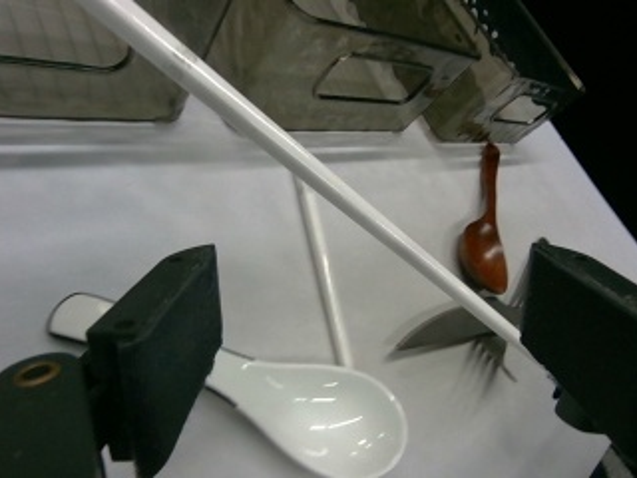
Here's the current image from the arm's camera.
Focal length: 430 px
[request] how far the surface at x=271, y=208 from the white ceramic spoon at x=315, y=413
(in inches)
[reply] 4.0 inches
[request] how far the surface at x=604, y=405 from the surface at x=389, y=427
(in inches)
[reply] 4.4 inches
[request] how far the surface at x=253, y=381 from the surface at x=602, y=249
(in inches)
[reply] 16.0 inches
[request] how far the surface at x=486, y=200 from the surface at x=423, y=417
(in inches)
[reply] 7.2 inches
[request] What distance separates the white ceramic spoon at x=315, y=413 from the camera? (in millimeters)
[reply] 167 millimeters
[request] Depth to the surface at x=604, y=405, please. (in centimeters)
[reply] 7.4 centimeters
